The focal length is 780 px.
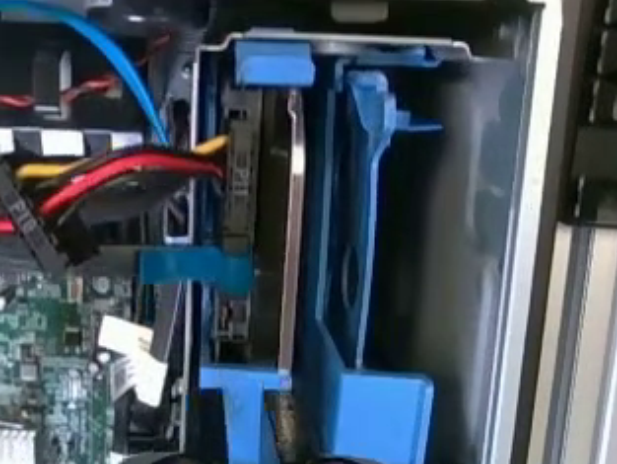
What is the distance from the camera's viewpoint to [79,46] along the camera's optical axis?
0.679ft

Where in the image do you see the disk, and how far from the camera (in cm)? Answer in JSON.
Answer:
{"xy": [288, 247], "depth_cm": 18.0}

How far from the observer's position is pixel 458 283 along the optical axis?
20.5cm

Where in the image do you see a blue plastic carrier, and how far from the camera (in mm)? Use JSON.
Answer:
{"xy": [361, 287], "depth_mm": 207}

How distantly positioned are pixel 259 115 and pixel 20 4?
63mm

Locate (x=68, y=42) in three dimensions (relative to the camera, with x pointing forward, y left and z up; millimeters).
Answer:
(206, 66, 52)

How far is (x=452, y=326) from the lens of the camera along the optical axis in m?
0.207

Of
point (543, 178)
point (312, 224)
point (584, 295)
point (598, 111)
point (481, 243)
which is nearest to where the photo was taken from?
point (543, 178)

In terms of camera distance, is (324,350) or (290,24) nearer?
(290,24)

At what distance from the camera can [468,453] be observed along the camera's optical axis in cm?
19.4

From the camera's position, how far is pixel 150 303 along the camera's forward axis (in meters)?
0.267

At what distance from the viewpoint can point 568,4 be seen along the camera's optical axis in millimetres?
159

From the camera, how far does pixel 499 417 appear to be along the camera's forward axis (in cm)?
18.1

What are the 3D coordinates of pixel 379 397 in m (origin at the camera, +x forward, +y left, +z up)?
(0.187, -0.016, -0.038)

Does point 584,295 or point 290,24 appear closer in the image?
point 290,24

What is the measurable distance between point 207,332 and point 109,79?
0.077 meters

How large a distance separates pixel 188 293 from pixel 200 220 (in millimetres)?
48

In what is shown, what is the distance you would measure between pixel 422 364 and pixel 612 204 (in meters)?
0.141

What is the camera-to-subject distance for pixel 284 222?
179 mm
